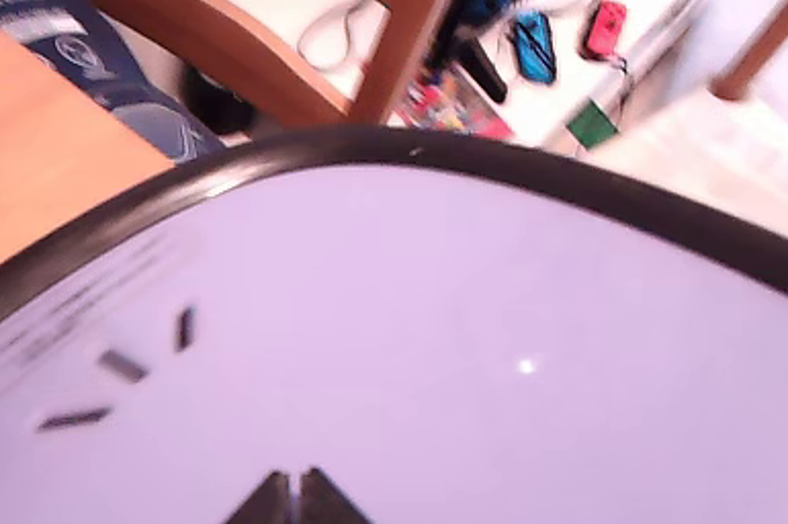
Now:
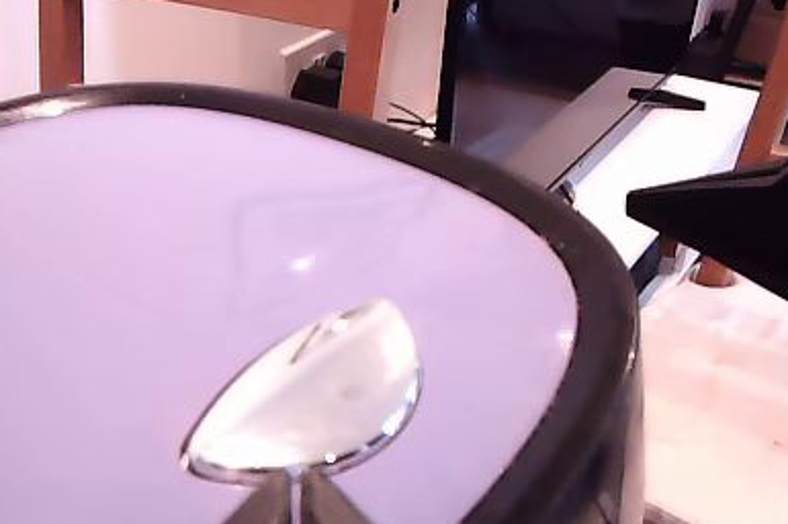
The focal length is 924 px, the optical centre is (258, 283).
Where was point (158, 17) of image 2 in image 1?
out of view
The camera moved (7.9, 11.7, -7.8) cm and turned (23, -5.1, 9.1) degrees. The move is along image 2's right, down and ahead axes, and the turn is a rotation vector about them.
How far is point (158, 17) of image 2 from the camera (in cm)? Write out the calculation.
Same point in image 1: out of view, so can't triangulate
Depth by eye ≈ 107.2 cm
